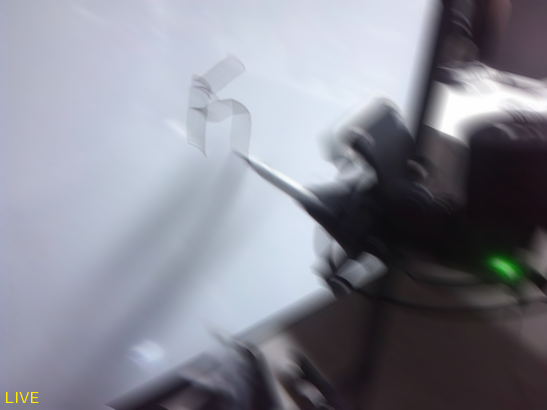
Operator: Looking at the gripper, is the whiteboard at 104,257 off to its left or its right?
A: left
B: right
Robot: A: left
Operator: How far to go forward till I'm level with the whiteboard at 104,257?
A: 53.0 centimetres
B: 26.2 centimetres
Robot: B: 26.2 centimetres
